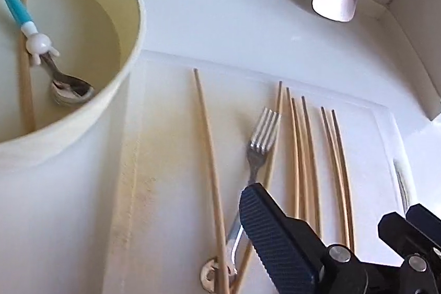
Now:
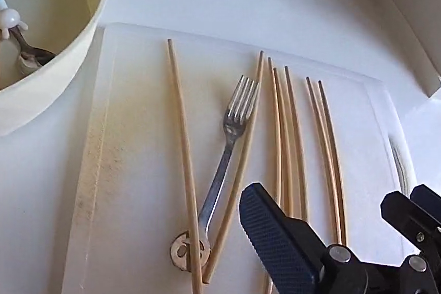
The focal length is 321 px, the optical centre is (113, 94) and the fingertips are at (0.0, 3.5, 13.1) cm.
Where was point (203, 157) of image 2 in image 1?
[229, 186]
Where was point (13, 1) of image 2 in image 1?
[41, 24]
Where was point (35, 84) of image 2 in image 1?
[76, 121]
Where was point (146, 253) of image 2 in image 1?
[178, 277]
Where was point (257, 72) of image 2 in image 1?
[277, 102]
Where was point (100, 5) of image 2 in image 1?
[138, 42]
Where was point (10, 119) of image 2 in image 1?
[45, 151]
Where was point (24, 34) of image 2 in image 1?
[56, 60]
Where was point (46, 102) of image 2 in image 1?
[80, 132]
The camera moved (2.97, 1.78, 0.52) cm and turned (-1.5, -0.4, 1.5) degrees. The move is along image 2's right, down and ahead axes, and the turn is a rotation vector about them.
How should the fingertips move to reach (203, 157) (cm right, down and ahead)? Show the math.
Same point in image 1: (229, 186)
Lens distortion: too large to triangulate
Estimated depth: about 24.5 cm
Right of the camera: about 7.2 cm
Down from the camera: about 5.0 cm
From the fingertips = (right, down, depth) - fingertips = (7.2, 5.0, 24.5) - (0.0, 3.5, 13.1) = (7.2, 1.5, 11.4) cm
Between the fingers? no
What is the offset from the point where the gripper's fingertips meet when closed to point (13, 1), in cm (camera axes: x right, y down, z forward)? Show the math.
Same point in image 1: (41, 24)
Lens distortion: too large to triangulate
Estimated depth: about 31.0 cm
Right of the camera: about -10.3 cm
Down from the camera: about -9.6 cm
From the fingertips = (right, down, depth) - fingertips = (-10.3, -9.6, 31.0) - (0.0, 3.5, 13.1) = (-10.3, -13.1, 17.9) cm
Between the fingers? no
